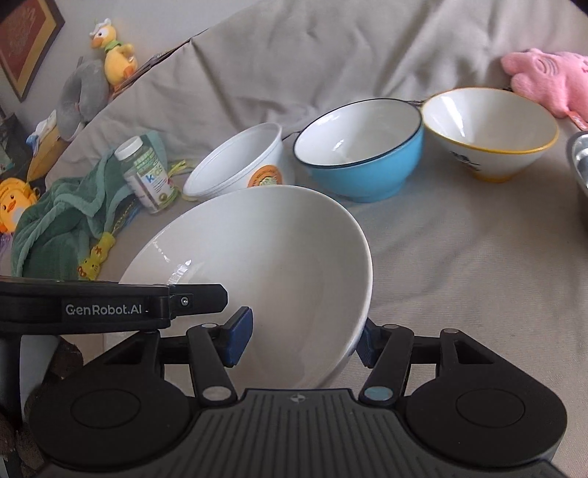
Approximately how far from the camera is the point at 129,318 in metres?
0.098

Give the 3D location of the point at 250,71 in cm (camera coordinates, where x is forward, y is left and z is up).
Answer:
(44.3, 9.1, 34.0)

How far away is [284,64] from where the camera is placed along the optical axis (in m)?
0.418

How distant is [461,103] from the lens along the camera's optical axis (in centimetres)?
24.8

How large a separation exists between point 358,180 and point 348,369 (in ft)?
0.502

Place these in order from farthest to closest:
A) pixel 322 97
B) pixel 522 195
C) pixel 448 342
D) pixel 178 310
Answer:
pixel 322 97
pixel 522 195
pixel 178 310
pixel 448 342

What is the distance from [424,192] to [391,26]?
0.313m

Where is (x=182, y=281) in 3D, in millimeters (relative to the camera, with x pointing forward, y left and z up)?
(176, 79, -23)

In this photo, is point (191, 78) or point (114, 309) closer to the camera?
point (114, 309)

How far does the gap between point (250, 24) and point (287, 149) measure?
0.260 m

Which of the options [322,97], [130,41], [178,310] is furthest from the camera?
[130,41]

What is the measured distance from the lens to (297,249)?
0.162 metres

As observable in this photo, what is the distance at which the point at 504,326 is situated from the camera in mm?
149

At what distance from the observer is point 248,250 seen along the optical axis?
0.179 meters

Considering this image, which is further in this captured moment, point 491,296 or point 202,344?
point 491,296

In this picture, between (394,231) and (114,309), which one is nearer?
(114,309)

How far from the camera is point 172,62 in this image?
0.455 meters

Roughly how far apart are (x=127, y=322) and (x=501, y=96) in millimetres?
396

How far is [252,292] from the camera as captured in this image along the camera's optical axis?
174 mm

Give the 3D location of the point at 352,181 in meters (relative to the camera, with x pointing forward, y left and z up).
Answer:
(0.230, -0.047, 0.058)

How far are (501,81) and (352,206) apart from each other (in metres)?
0.377

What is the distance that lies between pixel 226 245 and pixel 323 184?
0.120 meters

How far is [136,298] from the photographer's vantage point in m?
0.103
